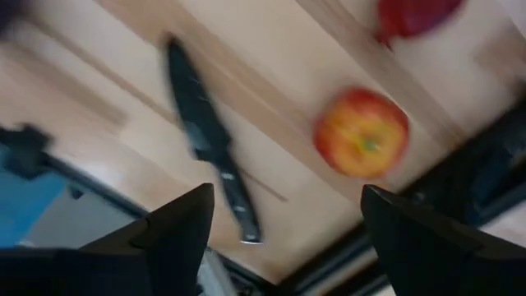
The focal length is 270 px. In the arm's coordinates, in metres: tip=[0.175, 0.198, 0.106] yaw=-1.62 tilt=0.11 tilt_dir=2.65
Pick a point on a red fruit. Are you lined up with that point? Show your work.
Red fruit: pixel (411, 16)
Spot straight below the gripper: (284, 108)
Gap right in the picture ≈ 0.069 m
Gap up in the picture ≈ 0.066 m
Picture right, in the arm's axes = (cos(yaw), sin(yaw)) = (cos(-1.62), sin(-1.62)) = (-0.049, -0.999)
Picture up, in the arm's axes = (-sin(yaw), cos(yaw)) = (0.999, -0.049)
Move = gap right × picture right + gap up × picture up = 0.069 × (-0.049, -0.999) + 0.066 × (0.999, -0.049) = (0.063, -0.072) m
New position = tip + move = (0.175, 0.198) + (0.063, -0.072) = (0.238, 0.126) m
Distance to move = √(0.063² + (-0.072)²) = 0.096 m
Lined up (within 0.02 m)? 0.096 ≥ 0.02, so no
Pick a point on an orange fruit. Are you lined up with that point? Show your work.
Orange fruit: pixel (361, 134)
Spot straight below the gripper: (284, 108)
Gap right in the picture ≈ 0.046 m
Gap up in the picture ≈ 0.001 m
Picture right, in the arm's axes = (cos(yaw), sin(yaw)) = (cos(-1.62), sin(-1.62)) = (-0.049, -0.999)
Picture up, in the arm's axes = (-sin(yaw), cos(yaw)) = (0.999, -0.049)
Move = gap right × picture right + gap up × picture up = 0.046 × (-0.049, -0.999) + 0.001 × (0.999, -0.049) = (-0.001, -0.046) m
New position = tip + move = (0.175, 0.198) + (-0.001, -0.046) = (0.174, 0.152) m
Distance to move = √((-0.001)² + (-0.046)²) = 0.046 m
Lined up (within 0.02 m)? 0.046 ≥ 0.02, so no
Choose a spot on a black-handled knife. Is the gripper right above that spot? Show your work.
Black-handled knife: pixel (205, 141)
Spot straight below the gripper: (284, 108)
Gap right in the picture ≈ -0.062 m
Gap up in the picture ≈ -0.021 m
Picture right, in the arm's axes = (cos(yaw), sin(yaw)) = (cos(-1.62), sin(-1.62)) = (-0.049, -0.999)
Picture up, in the arm's axes = (-sin(yaw), cos(yaw)) = (0.999, -0.049)
Move = gap right × picture right + gap up × picture up = -0.062 × (-0.049, -0.999) + (-0.021) × (0.999, -0.049) = (-0.018, 0.063) m
New position = tip + move = (0.175, 0.198) + (-0.018, 0.063) = (0.157, 0.261) m
Distance to move = √((-0.018)² + 0.063²) = 0.066 m
Lined up (within 0.02 m)? 0.066 ≥ 0.02, so no
